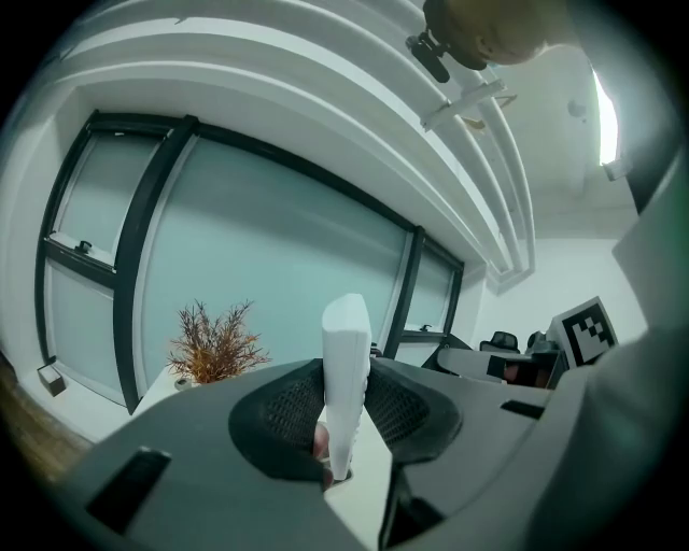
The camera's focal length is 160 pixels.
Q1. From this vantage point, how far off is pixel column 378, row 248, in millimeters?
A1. 1135

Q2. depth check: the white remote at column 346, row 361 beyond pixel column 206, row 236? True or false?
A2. false

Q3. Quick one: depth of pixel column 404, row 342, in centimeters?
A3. 129.4

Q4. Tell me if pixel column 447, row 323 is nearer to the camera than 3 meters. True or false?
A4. true

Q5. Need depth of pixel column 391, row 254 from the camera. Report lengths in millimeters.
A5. 1195

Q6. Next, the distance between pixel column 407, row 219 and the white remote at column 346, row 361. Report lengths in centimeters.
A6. 129.4

